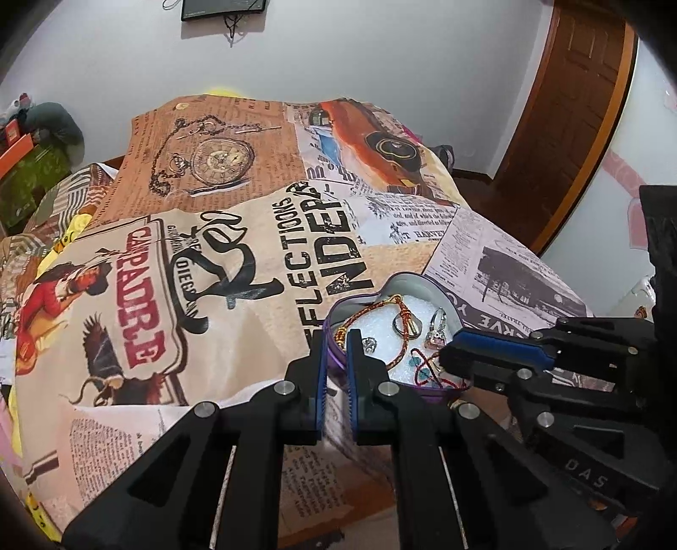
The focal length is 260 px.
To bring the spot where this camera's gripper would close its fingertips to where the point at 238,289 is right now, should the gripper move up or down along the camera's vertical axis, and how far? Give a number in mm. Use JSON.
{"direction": "up", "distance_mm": 22}

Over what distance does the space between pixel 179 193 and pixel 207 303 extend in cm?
29.8

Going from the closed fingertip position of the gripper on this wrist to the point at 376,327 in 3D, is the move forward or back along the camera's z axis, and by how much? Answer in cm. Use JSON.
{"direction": "forward", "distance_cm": 3.4}

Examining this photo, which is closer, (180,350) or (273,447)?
(273,447)

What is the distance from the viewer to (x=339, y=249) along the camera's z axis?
0.777 ft

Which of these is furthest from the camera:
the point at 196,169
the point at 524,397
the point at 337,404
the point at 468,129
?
the point at 468,129

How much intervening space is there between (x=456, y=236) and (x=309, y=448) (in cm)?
27.4

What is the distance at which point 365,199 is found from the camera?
0.289 m

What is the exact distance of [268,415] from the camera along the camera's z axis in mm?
64

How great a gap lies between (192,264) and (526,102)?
7.362 feet

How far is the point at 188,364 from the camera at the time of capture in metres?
0.151

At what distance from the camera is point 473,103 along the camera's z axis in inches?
52.36

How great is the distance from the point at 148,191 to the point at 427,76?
5.096ft

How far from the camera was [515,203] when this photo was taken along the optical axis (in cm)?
162.5

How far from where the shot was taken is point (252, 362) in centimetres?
15.2

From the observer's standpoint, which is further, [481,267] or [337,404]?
[481,267]

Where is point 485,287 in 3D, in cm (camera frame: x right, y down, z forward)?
(15.5, 1.5, 24.3)

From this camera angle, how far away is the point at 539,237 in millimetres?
966

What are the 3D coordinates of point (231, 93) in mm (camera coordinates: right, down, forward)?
(-537, -896, 991)

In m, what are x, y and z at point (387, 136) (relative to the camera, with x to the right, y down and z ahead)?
(0.129, -0.361, 0.616)

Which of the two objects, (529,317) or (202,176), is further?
(202,176)

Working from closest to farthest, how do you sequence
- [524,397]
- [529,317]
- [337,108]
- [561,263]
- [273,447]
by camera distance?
[273,447] < [524,397] < [529,317] < [337,108] < [561,263]

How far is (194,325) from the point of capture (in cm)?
16.5

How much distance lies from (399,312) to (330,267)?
0.249 ft

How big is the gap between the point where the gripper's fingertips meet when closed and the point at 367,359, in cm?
3.8

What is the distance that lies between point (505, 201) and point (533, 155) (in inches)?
18.39

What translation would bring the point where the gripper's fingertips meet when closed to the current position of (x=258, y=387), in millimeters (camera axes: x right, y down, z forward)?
(-47, 32, 6)
